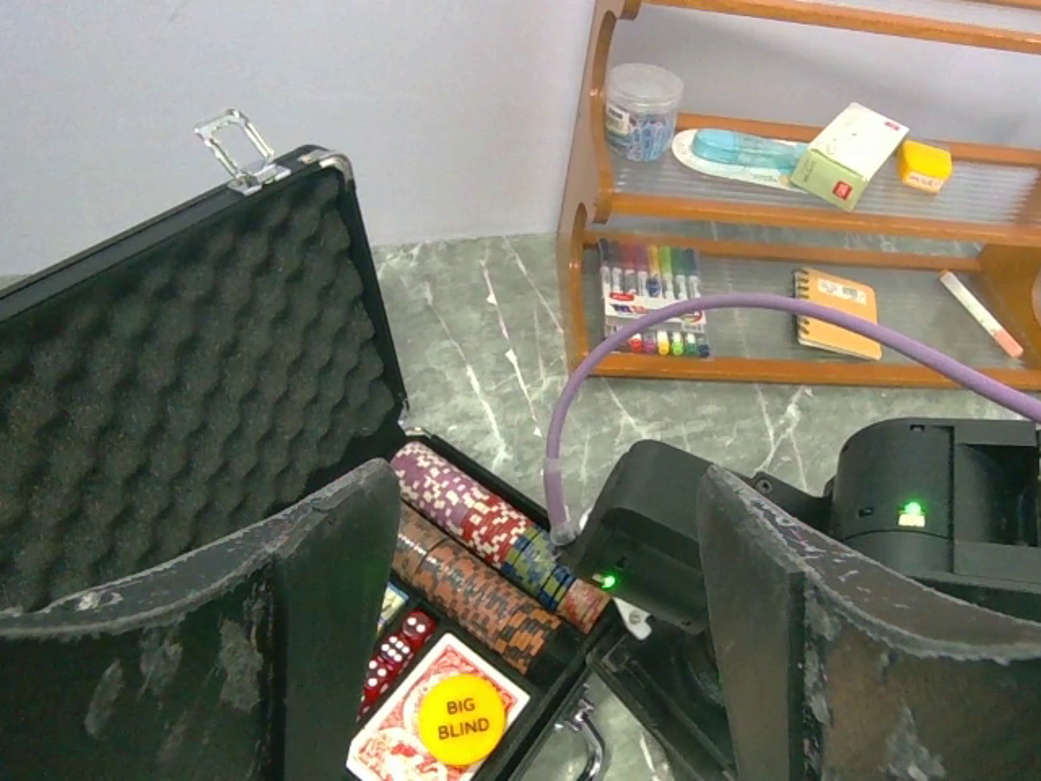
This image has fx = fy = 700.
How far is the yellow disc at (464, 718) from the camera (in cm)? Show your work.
Real size ≈ 4.8 cm
Edges: (421, 740), (501, 700)
Apparent size = √((501 - 421)² + (740 - 700)²) = 89 px
Depth = focal length × real size / apparent size = 700 × 4.8 / 89 = 37.8 cm
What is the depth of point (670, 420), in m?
0.602
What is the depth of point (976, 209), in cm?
60.4
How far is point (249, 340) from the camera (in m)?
0.385
